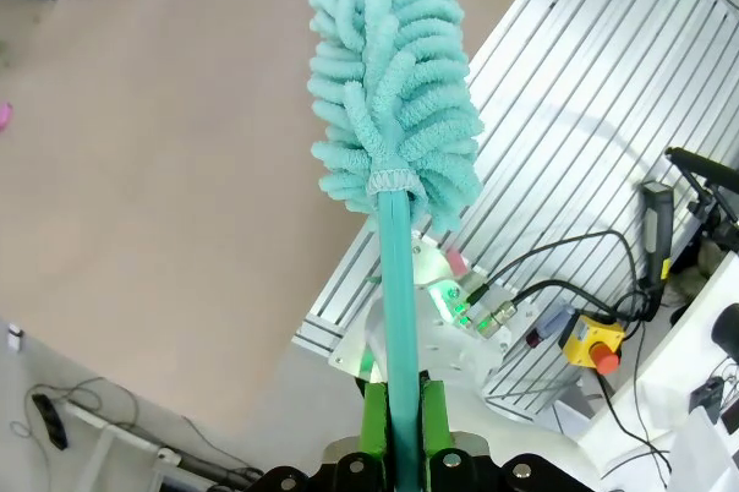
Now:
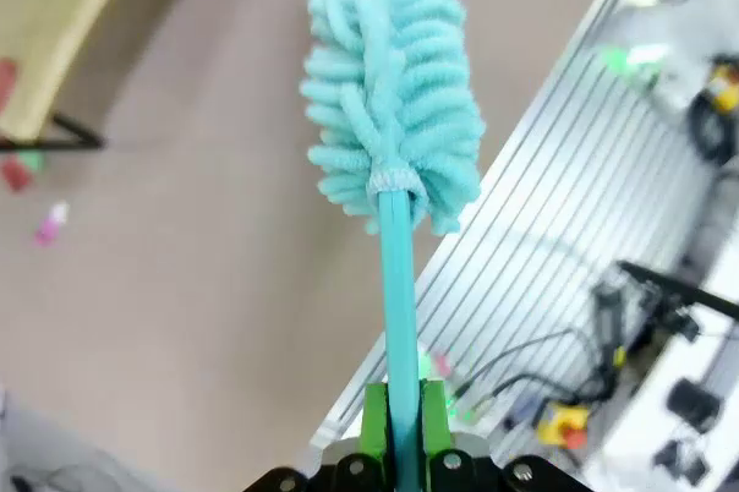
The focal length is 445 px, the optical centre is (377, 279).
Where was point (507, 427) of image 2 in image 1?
[531, 343]
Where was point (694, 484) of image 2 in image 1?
[731, 431]
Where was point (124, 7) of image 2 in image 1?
out of view
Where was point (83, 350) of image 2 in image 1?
[41, 247]
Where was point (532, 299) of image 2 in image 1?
[567, 191]
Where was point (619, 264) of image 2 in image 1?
[671, 157]
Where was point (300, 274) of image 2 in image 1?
[267, 140]
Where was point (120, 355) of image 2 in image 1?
[76, 249]
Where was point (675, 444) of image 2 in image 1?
[717, 383]
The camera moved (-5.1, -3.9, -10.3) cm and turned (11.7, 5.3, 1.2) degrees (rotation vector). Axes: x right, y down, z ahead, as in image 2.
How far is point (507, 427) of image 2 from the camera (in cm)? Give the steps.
Same point in image 1: (531, 343)
Lens distortion: too large to triangulate
Depth ≈ 75.4 cm
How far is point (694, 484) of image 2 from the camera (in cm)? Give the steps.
Same point in image 1: (731, 431)
Lens distortion: too large to triangulate
Depth ≈ 77.5 cm
